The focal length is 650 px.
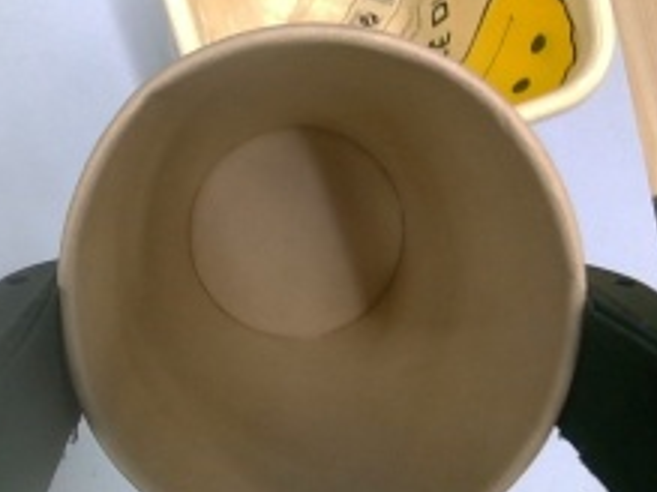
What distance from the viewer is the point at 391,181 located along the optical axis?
155 mm

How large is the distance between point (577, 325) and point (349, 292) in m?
0.087

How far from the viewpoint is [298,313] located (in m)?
0.165

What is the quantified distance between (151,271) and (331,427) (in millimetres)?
41

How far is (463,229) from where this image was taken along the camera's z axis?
0.106m

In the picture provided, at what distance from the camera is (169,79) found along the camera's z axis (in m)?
0.072

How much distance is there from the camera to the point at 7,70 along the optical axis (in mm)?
360

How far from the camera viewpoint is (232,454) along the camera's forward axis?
9.4 centimetres

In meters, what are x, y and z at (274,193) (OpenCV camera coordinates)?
(-0.014, -0.013, 0.159)

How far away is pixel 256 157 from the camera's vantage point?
0.155 m

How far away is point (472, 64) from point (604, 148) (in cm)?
13.6

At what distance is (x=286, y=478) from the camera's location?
0.094 metres

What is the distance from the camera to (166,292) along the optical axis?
126mm

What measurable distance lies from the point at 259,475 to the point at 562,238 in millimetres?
52

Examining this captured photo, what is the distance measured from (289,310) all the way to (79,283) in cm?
9.2

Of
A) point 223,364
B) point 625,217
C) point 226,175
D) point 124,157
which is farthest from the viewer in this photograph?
point 625,217

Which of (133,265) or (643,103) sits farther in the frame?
(643,103)

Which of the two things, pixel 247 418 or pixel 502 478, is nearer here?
pixel 502 478

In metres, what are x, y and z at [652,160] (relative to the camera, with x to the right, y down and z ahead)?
(0.208, -0.055, 0.451)

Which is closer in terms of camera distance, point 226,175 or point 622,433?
point 622,433

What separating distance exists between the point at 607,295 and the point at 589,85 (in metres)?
0.197

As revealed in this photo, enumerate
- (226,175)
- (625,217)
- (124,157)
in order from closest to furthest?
(124,157) → (226,175) → (625,217)

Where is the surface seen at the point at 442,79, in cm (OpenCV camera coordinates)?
(1.3, -1.9, 7.7)
